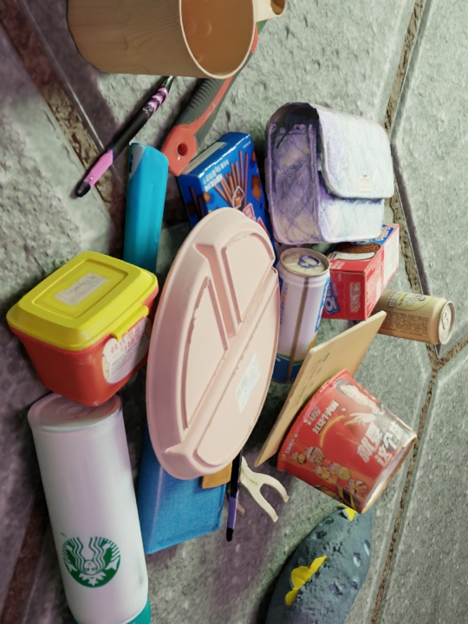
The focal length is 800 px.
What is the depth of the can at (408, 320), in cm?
99.9
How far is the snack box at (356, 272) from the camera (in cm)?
88.7
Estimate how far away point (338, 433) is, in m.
0.829
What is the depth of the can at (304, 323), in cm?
79.2
